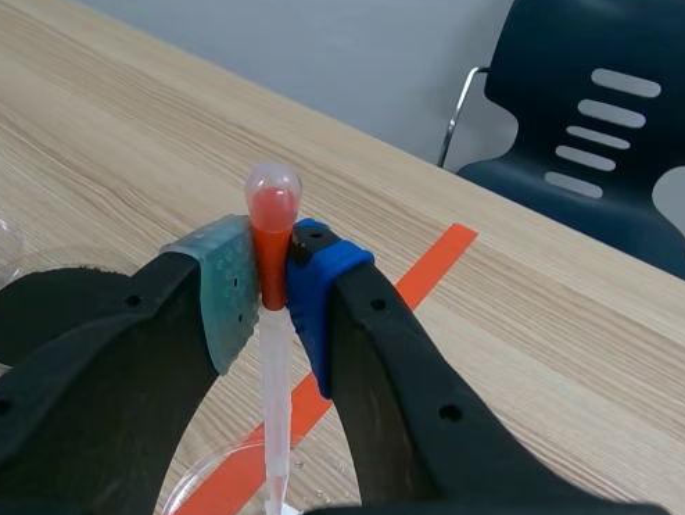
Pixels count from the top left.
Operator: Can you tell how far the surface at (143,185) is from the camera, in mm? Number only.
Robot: 387
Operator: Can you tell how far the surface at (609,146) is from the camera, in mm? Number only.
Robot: 913
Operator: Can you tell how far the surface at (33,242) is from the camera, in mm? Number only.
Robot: 327
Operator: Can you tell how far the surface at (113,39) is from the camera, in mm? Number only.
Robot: 572
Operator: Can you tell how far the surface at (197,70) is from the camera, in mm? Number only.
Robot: 546
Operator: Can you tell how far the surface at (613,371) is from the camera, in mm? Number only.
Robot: 327
